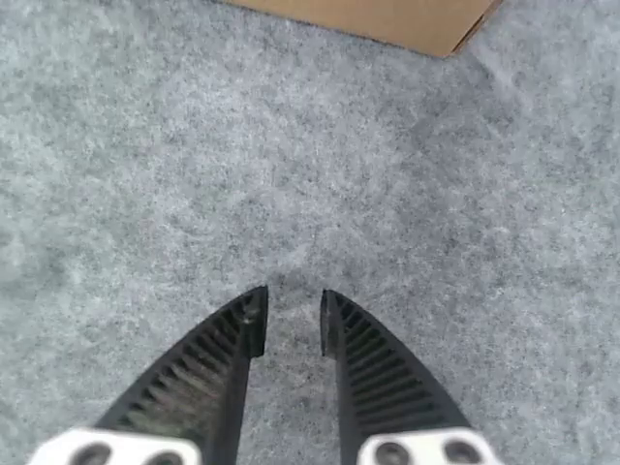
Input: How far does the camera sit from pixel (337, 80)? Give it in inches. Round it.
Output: 6
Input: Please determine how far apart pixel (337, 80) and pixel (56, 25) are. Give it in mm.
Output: 94
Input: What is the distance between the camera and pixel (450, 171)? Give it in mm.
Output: 155
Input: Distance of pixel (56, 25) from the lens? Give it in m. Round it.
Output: 0.14
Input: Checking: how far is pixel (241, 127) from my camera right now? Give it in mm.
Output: 146
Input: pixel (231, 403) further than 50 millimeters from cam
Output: yes
